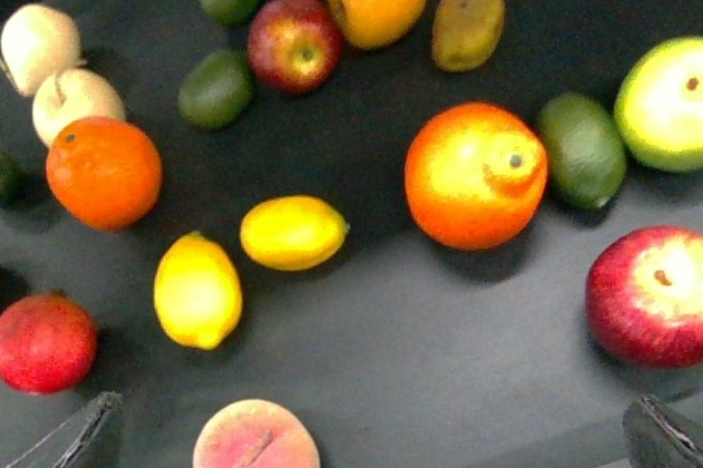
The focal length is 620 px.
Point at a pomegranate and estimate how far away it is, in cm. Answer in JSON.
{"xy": [42, 345], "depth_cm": 45.4}
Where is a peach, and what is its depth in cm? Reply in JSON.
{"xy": [257, 461], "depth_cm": 37.1}
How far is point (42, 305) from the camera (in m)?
0.470
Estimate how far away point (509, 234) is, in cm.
38.2
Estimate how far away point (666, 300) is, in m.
0.315
